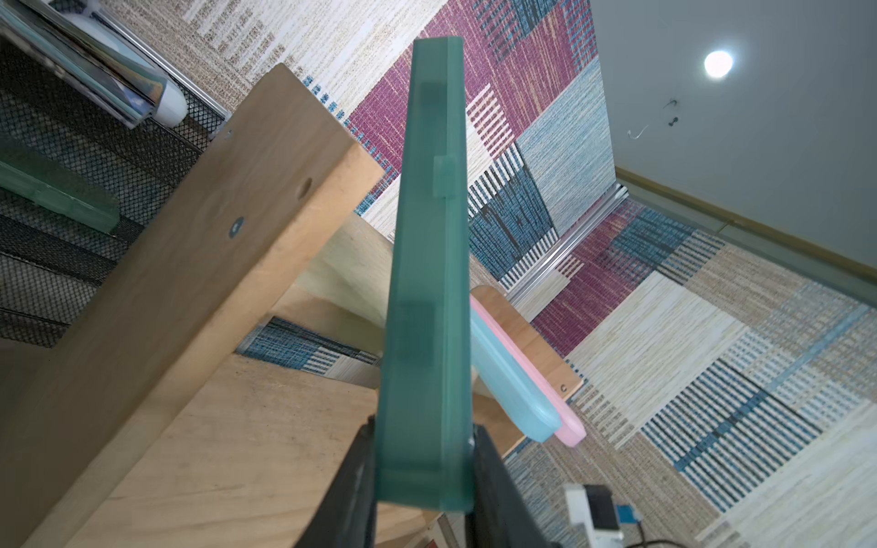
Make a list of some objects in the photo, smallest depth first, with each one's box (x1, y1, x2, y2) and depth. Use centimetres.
1. wooden shelf: [0, 65, 382, 547], 12.1 cm
2. light blue case: [470, 310, 562, 443], 20.8 cm

